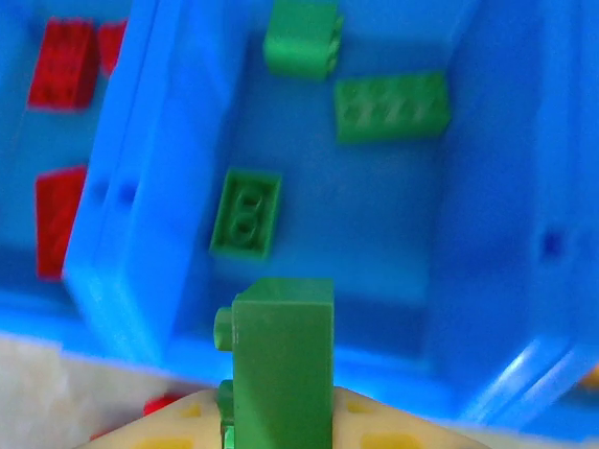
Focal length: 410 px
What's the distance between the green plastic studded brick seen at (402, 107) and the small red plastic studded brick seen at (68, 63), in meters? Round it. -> 0.21 m
